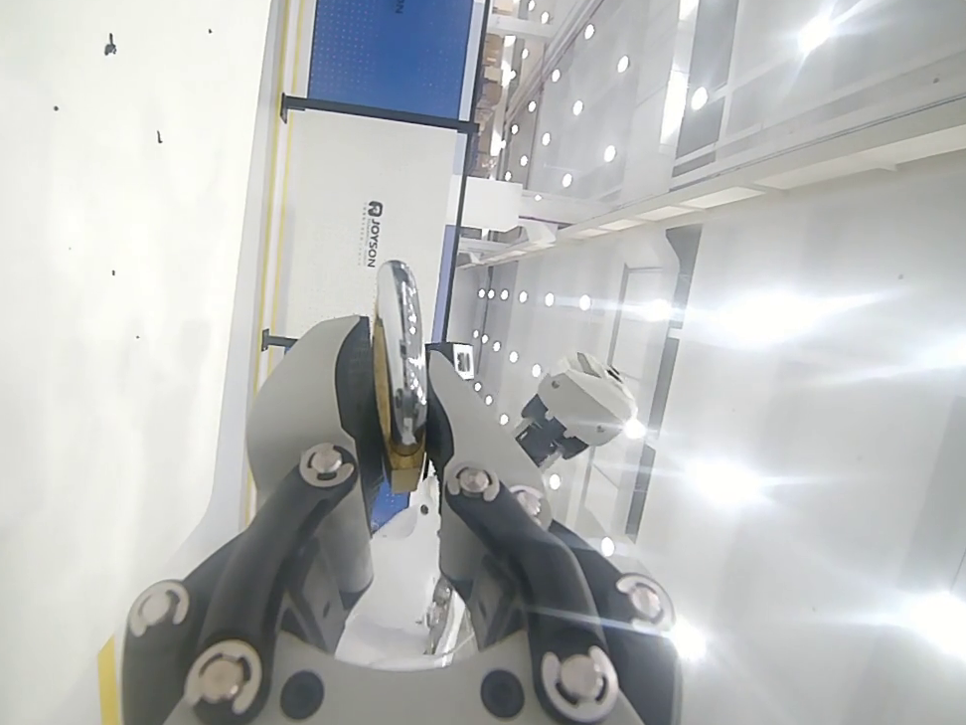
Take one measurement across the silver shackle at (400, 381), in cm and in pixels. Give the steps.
Real size ≈ 5.7 cm
Edges: (394, 259), (407, 494)
Size in pixels = √((407 - 394)² + (494 - 259)²) = 235 px
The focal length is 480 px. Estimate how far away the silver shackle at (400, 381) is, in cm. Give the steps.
Depth = focal length × real size / size in pixels = 480 × 5.7 / 235 = 11.6 cm
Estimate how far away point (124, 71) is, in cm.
25.7
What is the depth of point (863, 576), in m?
3.15
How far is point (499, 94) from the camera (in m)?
6.75
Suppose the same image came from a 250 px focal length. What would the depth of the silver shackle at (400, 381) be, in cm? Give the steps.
Depth = focal length × real size / size in pixels = 250 × 5.7 / 235 = 6.1 cm
